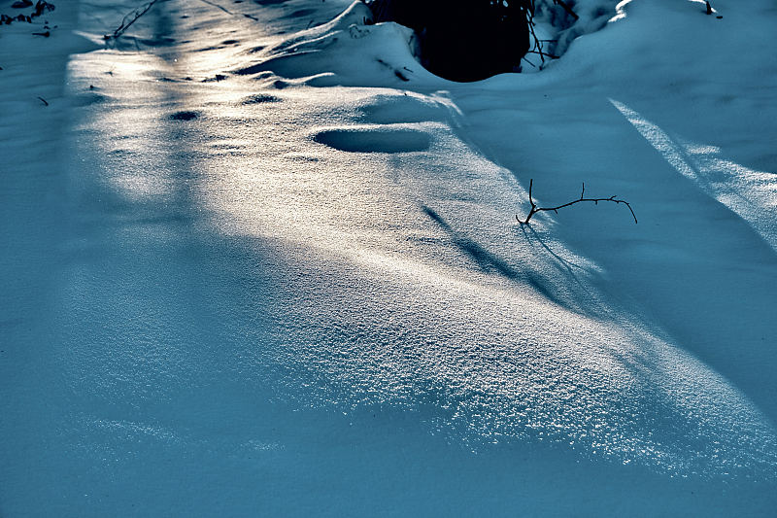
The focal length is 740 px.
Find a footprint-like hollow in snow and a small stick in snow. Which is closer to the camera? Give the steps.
Footprint-like hollow in snow: at (375, 140), depth ≈ 182.8 cm
Small stick in snow: at (568, 204), depth ≈ 159.1 cm
Depths: 159.1 < 182.8
Closer to the camera: small stick in snow
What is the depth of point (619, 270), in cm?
138.7
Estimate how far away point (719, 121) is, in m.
1.91
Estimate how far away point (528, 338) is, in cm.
116.5
